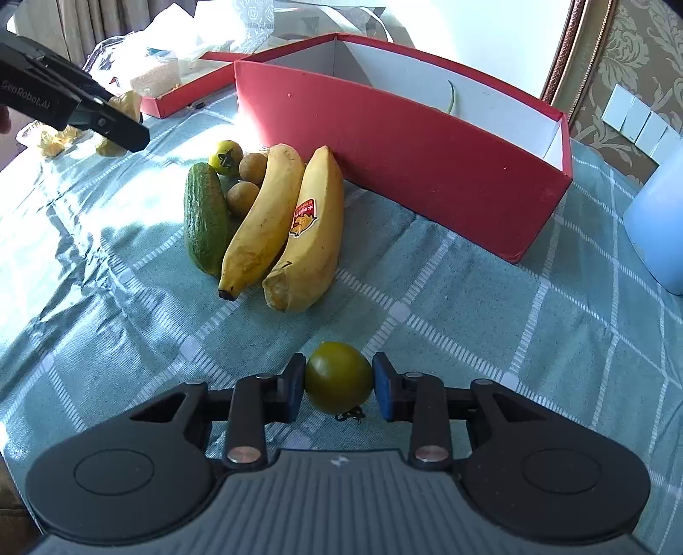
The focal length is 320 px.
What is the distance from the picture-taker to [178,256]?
22.6 cm

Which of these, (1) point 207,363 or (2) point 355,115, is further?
(2) point 355,115

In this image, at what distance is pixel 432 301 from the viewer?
0.217 metres

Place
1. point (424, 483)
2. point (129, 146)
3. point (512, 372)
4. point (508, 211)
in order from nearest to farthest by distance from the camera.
1. point (424, 483)
2. point (129, 146)
3. point (512, 372)
4. point (508, 211)

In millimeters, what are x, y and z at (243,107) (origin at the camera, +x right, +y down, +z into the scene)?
(-96, -180, 278)

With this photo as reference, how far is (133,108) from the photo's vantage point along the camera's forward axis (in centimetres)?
15.3

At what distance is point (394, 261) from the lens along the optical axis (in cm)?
23.3

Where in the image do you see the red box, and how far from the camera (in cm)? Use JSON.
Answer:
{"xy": [427, 179], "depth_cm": 23.2}

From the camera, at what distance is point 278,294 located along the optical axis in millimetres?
168

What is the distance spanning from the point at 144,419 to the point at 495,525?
0.273 feet

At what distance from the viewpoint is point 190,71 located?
1.505 ft

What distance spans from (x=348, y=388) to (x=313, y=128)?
221 millimetres

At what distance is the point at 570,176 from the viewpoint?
0.533 ft

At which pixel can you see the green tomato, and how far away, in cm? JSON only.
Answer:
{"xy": [337, 382], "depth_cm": 12.7}

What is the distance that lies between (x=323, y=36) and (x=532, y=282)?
1.207 feet

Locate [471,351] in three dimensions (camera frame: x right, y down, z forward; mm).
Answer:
(88, 45, 197)

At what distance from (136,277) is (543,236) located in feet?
1.190

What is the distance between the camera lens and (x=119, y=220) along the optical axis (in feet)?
0.806

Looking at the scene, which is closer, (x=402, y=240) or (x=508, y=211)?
(x=508, y=211)
